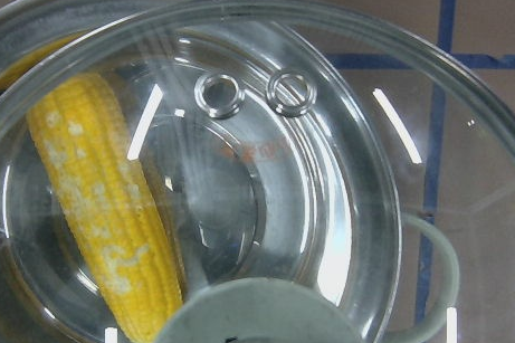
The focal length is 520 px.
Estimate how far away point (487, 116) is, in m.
0.183
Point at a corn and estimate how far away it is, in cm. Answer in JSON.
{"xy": [77, 123], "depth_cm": 24.6}
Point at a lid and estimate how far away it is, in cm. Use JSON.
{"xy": [365, 210], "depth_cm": 25.8}
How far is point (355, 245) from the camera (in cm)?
27.1
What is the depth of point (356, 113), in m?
0.231
